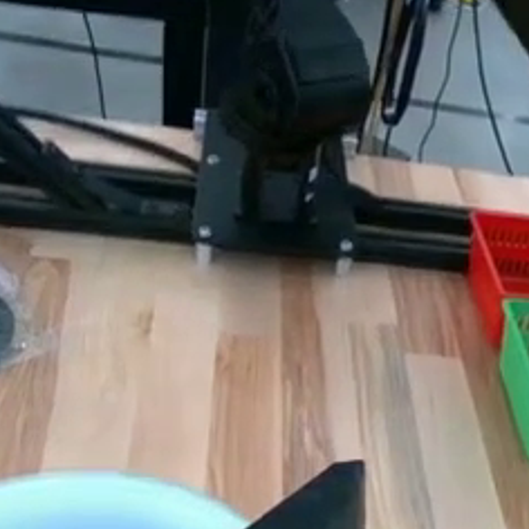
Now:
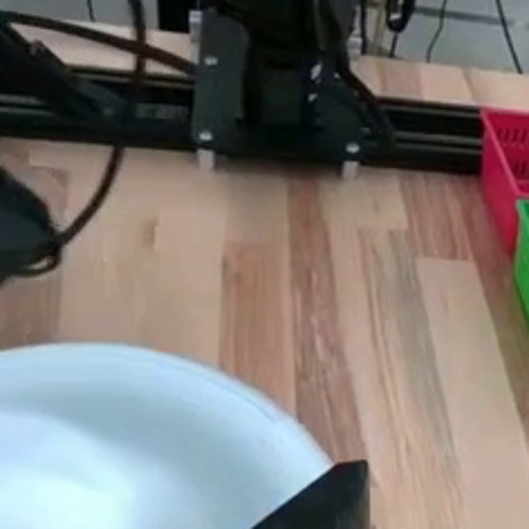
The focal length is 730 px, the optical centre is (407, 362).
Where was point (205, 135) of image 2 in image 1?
[204, 231]
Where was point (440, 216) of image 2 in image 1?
[429, 312]
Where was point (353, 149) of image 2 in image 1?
[346, 246]
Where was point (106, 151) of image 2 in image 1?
[107, 242]
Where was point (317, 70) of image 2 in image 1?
[315, 172]
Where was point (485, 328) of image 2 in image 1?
[470, 424]
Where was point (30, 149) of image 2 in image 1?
[33, 238]
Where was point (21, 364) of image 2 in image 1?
[28, 492]
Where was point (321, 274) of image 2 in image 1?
[312, 368]
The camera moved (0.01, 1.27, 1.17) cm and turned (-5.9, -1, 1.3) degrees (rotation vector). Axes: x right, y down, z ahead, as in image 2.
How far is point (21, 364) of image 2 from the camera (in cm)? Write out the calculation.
Same point in image 1: (28, 492)
Lens distortion: small
Corrected for the turn = (28, 492) rotated by (5.9, 1, -1.3) degrees = (51, 423)
Shift in y = 423 - 364 = 59 px
Pixels from centre = 423 - 362 = 61 px
Depth = (focal length * move down - pixels from centre * move ahead) / shift = (730 * 1.27 - 61 * 1.17) / 59 = (927.1 - 71.37) / 59 = 855.73 / 59 = 14.5 cm
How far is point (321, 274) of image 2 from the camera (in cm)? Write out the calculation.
Same point in image 1: (312, 368)
Lens distortion: small
Corrected for the turn = (312, 368) rotated by (5.9, 1, -1.3) degrees = (324, 295)
Shift in y = 295 - 274 = 21 px
Pixels from centre = 295 - 362 = -67 px
Depth = (focal length * move down - pixels from centre * move ahead) / shift = (730 * 1.27 - (-67) * 1.17) / 21 = (927.1 - (-78.39)) / 21 = 1005.49 / 21 = 47.9 cm
